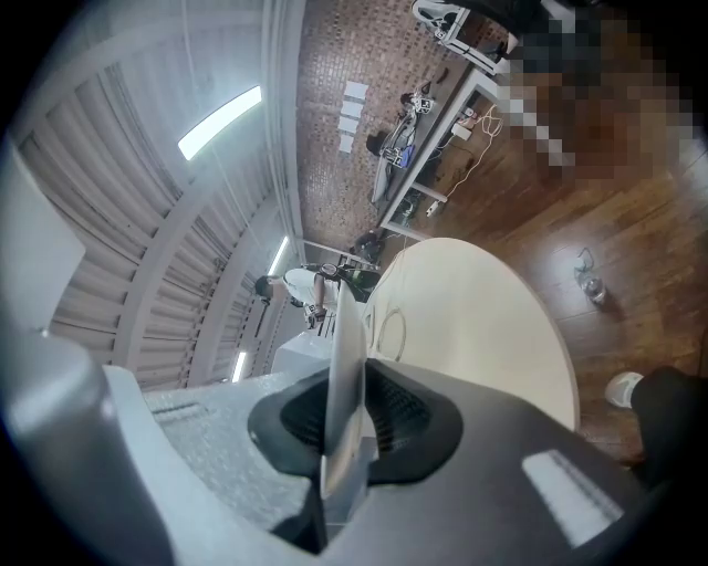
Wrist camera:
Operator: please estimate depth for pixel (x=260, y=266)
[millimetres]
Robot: About 3829 millimetres.
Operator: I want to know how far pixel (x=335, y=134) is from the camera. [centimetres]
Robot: About 207.9 centimetres.
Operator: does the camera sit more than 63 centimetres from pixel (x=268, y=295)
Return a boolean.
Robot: true
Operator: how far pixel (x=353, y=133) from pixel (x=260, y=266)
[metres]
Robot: They're about 3.518 metres apart.
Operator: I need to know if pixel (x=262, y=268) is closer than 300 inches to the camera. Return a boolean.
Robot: true
